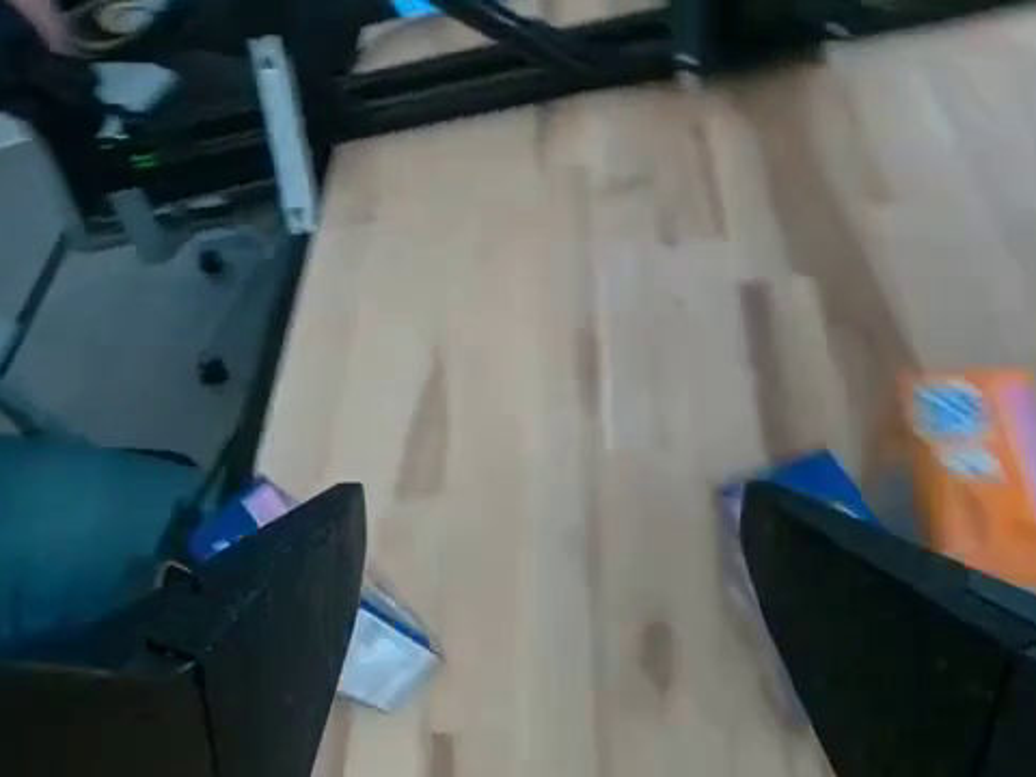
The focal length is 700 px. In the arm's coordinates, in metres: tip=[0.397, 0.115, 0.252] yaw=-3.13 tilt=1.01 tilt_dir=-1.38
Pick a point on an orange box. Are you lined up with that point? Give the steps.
Orange box: pixel (991, 497)
Where the gripper would land if lowered vertically: (677, 760)
Offset right in the picture ≈ 0.113 m
Offset up in the picture ≈ 0.052 m
Picture right, in the arm's axes = (cos(yaw), sin(yaw)) = (cos(-3.13), sin(-3.13)) = (-1.000, -0.012)
Picture up, in the arm's axes = (-sin(yaw), cos(yaw)) = (0.012, -1.000)
Move = offset right · picture right + offset up · picture up = 0.113 · (-1.000, -0.012) + 0.052 · (0.012, -1.000) = (-0.112, -0.053) m
New position = tip + move = (0.397, 0.115) + (-0.112, -0.053) = (0.285, 0.062) m
Distance to move = √((-0.112)² + (-0.053)²) = 0.124 m
Lined up (within 0.02 m)? 0.124 ≥ 0.02, so no
